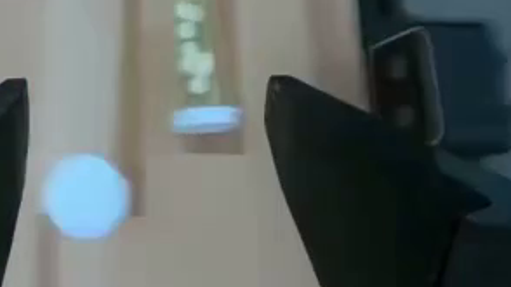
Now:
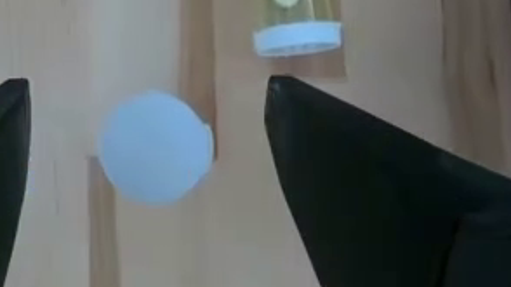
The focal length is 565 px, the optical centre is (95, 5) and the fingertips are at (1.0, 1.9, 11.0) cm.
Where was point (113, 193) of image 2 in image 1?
[58, 245]
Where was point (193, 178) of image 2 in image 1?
[113, 217]
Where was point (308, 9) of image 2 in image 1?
[215, 96]
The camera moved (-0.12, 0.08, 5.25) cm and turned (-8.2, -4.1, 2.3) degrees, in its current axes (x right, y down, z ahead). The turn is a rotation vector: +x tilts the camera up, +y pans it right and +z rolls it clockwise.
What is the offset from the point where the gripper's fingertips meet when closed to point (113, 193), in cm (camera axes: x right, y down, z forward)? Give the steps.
Same point in image 1: (58, 245)
Lens distortion: small
With the camera's turn undone = (58, 245) rotated by (8.2, 4.1, -2.3) degrees = (107, 155)
Shift in y = 155 - 193 = -38 px
Pixels from centre = 155 - 5 = 150 px
Depth = (focal length * move down - pixels from centre * move ahead) / shift = (565 * 0.08 - 150 * 5.25) / (-38) = (45.2 - 787.5) / (-38) = -742.3 / (-38) = 19.5 cm
Right of the camera = (x - centre x) * depth / focal length = (113 - 95) * 19.5 / 565 = 0.6 cm
Down from the camera = (y - centre y) * depth / focal length = (193 - 5) * 19.5 / 565 = 6.5 cm
Offset = (right, down, depth) - fingertips = (0.6, 6.5, 19.5) - (1.0, 1.9, 11.0) = (-0.4, 4.6, 8.5) cm
Would closing now pinch that exact spot? no
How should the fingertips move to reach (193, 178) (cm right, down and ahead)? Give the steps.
Same point in image 1: (113, 217)
Lens distortion: small
With the camera's turn undone = (113, 217) rotated by (8.2, 4.1, -2.3) degrees = (159, 128)
Shift in y = 128 - 178 = -50 px
Pixels from centre = 128 - 5 = 123 px
Depth = (focal length * move down - pixels from centre * move ahead) / shift = (565 * 0.08 - 123 * 5.25) / (-50) = (45.2 - 645.75) / (-50) = -600.55 / (-50) = 12.0 cm
Right of the camera = (x - centre x) * depth / focal length = (193 - 95) * 12.0 / 565 = 2.1 cm
Down from the camera = (y - centre y) * depth / focal length = (178 - 5) * 12.0 / 565 = 3.7 cm
Offset = (right, down, depth) - fingertips = (2.1, 3.7, 12.0) - (1.0, 1.9, 11.0) = (1.1, 1.8, 1.0) cm
Would closing now pinch that exact spot? no
